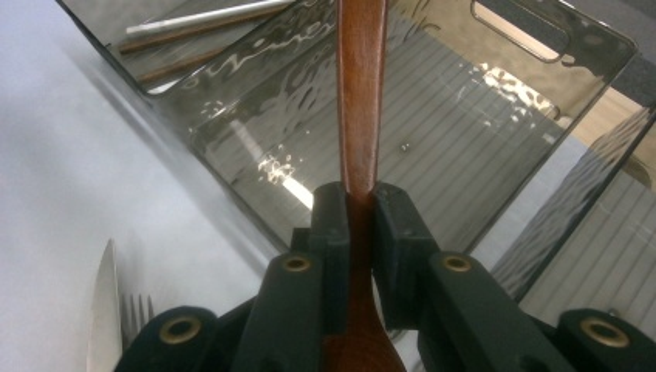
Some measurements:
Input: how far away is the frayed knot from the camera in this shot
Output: not in this picture
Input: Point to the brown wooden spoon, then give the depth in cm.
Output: (361,93), 8.6 centimetres
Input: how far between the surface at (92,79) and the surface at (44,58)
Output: 5.4 centimetres
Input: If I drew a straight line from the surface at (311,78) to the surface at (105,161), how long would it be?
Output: 17.8 centimetres
